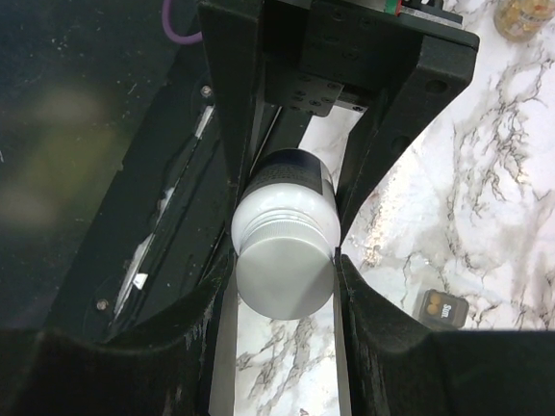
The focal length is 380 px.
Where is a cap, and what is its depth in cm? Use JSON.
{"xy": [284, 275], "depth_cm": 14.3}
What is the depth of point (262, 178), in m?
0.176
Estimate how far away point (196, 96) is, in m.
0.396
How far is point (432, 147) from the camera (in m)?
0.393
